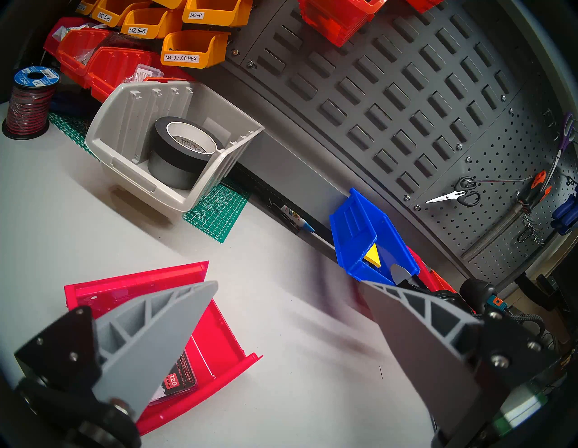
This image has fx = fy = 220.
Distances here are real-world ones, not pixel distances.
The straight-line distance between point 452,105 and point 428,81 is 2.7 inches.
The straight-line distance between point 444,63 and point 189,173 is 19.2 inches.
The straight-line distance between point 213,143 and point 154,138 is 3.7 inches.
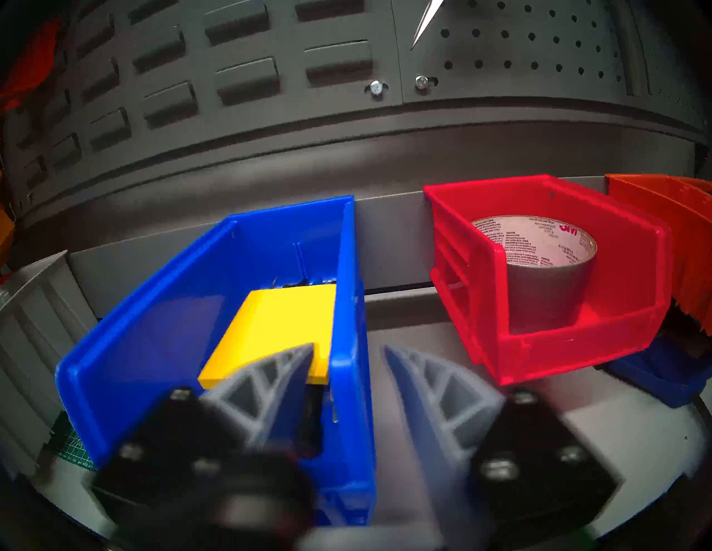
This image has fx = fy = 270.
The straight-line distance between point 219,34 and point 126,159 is 5.6 inches.
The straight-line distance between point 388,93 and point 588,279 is 7.5 inches.
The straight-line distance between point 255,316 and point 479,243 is 5.5 inches.
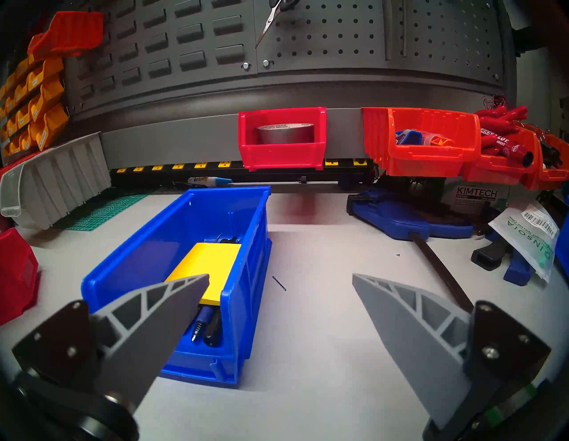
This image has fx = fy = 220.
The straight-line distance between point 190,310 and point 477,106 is 20.8 inches.
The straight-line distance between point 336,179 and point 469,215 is 10.8 inches.
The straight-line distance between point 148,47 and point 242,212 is 15.3 inches.
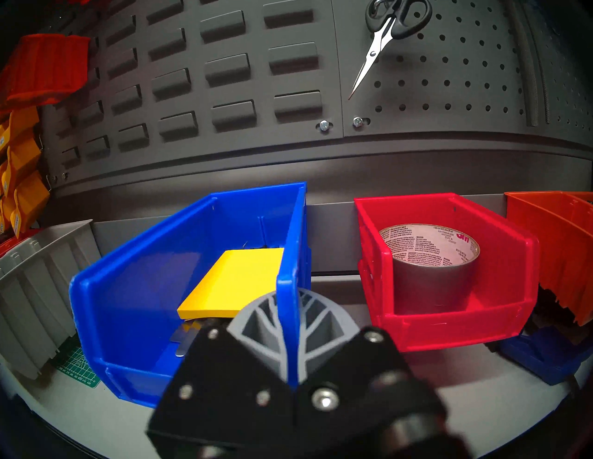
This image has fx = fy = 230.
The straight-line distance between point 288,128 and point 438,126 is 6.4 inches.
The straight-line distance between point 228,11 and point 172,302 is 11.6 inches.
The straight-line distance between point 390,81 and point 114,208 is 16.3 inches.
